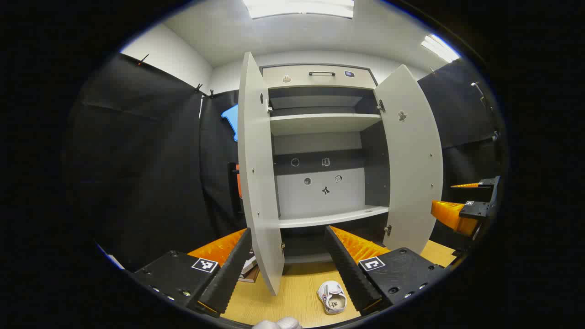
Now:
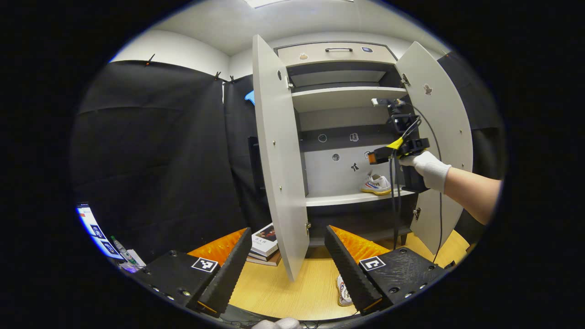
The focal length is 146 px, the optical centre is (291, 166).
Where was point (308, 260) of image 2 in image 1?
[285, 276]
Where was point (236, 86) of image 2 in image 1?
[215, 101]
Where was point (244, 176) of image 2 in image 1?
[214, 195]
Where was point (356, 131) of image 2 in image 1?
[328, 156]
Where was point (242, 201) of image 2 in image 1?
[213, 221]
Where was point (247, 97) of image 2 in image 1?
[223, 114]
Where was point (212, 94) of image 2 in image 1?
[191, 107]
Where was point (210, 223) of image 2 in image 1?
[181, 242]
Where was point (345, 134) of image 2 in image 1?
[317, 159]
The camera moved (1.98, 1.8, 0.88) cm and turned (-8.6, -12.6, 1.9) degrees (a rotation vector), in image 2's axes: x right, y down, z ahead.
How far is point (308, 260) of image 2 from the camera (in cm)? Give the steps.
In image 1: (285, 276)
Lens distortion: too large to triangulate
Depth ≈ 50.5 cm
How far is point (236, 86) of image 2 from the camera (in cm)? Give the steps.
In image 1: (215, 101)
Lens distortion: too large to triangulate
Depth ≈ 76.5 cm
